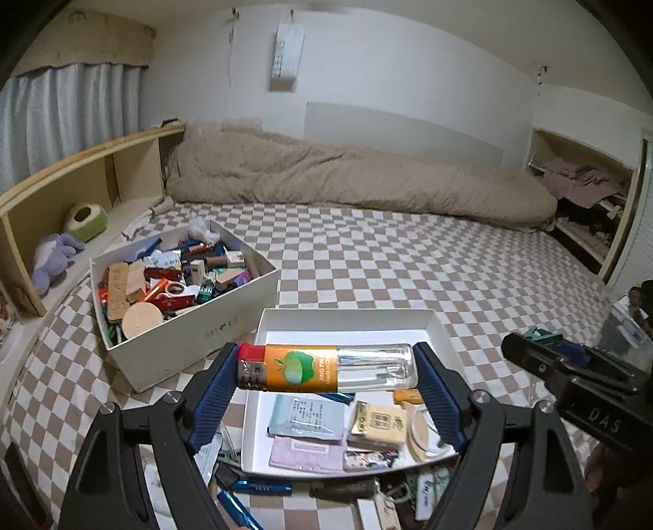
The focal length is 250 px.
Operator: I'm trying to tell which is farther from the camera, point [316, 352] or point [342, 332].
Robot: That's point [342, 332].
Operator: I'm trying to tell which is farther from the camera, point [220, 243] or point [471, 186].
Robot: That's point [471, 186].
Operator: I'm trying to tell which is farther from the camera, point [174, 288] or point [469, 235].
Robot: That's point [469, 235].
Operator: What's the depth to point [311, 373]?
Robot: 98 millimeters, roughly.
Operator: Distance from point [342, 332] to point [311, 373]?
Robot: They're about 355 millimeters apart.
